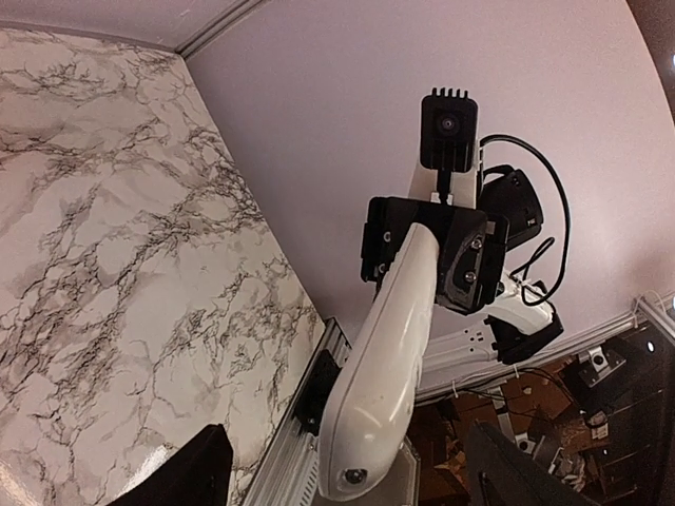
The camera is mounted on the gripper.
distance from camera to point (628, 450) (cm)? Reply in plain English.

It's 257.6 cm away.

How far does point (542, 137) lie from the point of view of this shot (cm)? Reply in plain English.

61.1 cm.

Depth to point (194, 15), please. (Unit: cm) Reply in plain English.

56.7 cm or so.

